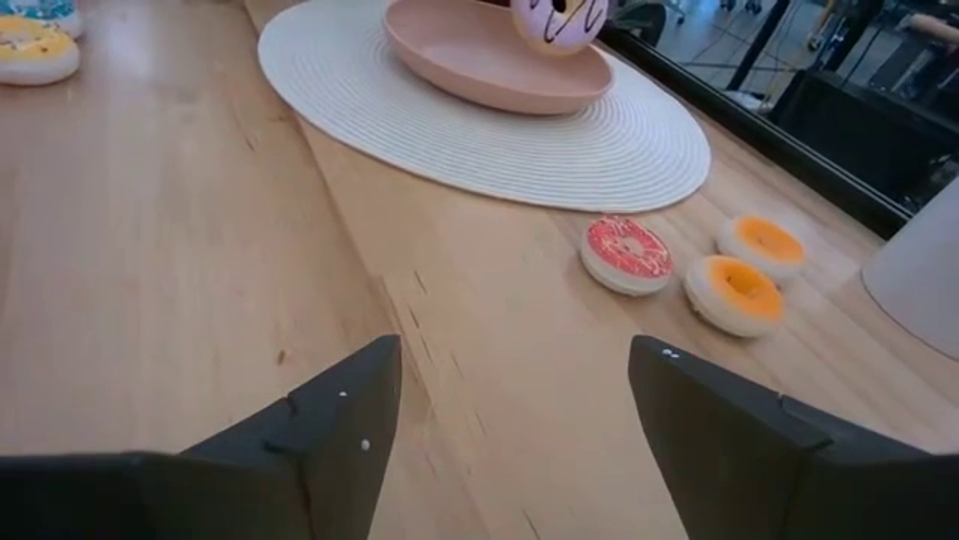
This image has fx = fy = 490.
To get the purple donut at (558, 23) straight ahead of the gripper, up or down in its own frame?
For pointing at the purple donut at (558, 23), the required vertical shift in the gripper frame is up.
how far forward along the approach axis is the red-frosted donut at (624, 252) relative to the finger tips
That'd be 137 millimeters.
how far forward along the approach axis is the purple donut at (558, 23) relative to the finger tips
That'd be 323 millimeters.
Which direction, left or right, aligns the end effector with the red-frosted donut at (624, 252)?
Right, I think.
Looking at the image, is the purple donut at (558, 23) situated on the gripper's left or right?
It's right for the purple donut at (558, 23).
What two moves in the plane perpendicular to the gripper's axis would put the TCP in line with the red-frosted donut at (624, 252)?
Shift 63 millimeters to the right and 20 millimeters down.
